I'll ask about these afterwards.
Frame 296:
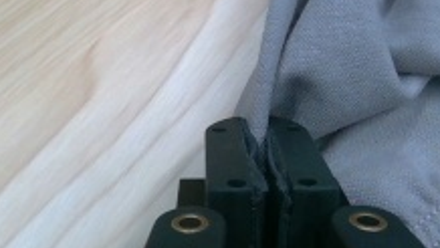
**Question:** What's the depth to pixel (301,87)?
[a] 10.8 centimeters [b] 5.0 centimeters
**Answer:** [a] 10.8 centimeters

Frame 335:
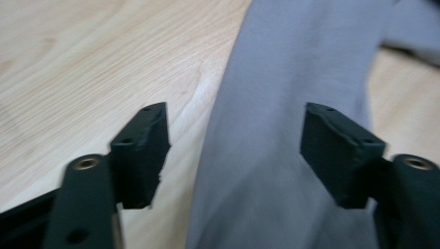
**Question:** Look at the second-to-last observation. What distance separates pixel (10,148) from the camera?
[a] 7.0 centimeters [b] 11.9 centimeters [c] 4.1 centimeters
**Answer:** [b] 11.9 centimeters

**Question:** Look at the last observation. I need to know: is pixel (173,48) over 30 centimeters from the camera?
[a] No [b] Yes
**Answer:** [a] No

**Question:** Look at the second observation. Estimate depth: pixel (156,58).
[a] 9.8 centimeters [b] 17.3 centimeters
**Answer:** [b] 17.3 centimeters

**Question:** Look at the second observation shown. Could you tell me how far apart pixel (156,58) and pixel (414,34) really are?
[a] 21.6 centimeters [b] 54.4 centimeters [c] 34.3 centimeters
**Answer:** [a] 21.6 centimeters

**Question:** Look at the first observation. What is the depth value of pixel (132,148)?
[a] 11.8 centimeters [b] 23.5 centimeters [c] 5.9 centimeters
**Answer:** [a] 11.8 centimeters

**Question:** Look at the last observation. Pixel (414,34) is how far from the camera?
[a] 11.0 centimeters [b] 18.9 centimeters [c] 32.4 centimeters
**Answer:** [b] 18.9 centimeters

